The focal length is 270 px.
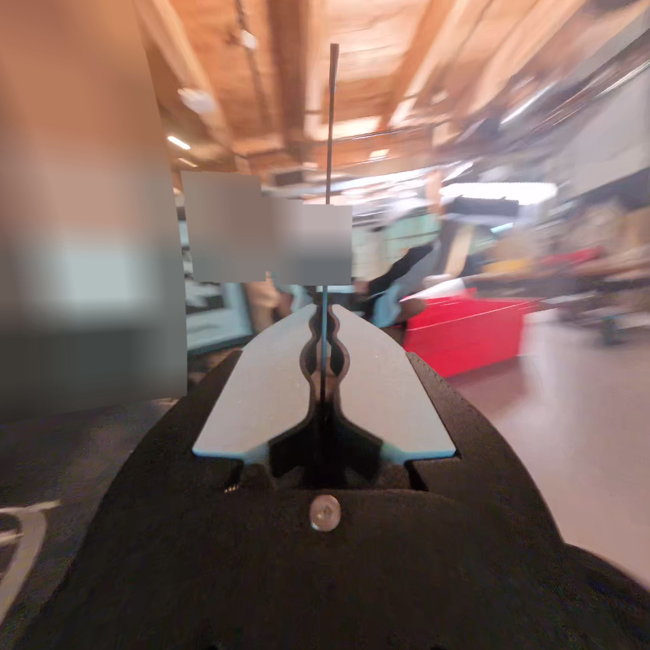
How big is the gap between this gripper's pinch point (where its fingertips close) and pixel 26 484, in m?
0.21

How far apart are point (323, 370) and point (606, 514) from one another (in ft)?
0.82

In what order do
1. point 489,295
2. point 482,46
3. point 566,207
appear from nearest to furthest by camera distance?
1. point 566,207
2. point 489,295
3. point 482,46

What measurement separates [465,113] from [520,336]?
5307 millimetres

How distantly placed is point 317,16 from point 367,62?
1352 millimetres

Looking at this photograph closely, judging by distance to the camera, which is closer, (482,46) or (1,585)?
(1,585)

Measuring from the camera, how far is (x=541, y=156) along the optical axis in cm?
473.5

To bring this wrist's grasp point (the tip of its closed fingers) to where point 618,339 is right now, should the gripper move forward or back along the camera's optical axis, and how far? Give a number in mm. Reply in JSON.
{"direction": "forward", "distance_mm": 342}

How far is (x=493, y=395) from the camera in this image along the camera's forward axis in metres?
0.40

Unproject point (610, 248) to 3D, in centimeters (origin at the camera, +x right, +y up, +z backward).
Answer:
(240.8, 64.4, -230.0)

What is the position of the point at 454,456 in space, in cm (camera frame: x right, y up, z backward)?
(3.0, -3.1, -6.4)

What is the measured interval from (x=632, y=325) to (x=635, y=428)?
1.498 ft

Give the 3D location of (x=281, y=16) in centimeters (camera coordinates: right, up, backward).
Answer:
(-39.8, 284.6, -251.2)

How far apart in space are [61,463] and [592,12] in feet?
7.42

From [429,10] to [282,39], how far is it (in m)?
1.47

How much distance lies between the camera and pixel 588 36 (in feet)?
8.75

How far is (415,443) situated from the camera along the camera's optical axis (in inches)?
2.61

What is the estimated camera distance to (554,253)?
8.398 ft

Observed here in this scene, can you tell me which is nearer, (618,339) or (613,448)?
(613,448)

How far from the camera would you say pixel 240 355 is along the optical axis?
0.305ft

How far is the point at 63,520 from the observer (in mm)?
165

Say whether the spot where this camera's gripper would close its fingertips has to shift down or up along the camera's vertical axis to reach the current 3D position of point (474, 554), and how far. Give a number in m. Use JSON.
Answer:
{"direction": "down", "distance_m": 0.046}

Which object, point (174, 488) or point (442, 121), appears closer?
point (174, 488)

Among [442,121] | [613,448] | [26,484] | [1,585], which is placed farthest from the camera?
[442,121]

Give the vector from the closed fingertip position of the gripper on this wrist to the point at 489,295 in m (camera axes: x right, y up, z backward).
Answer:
(1.574, 0.275, -2.462)

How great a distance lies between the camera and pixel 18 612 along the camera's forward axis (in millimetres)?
128

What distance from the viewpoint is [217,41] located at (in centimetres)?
264.5
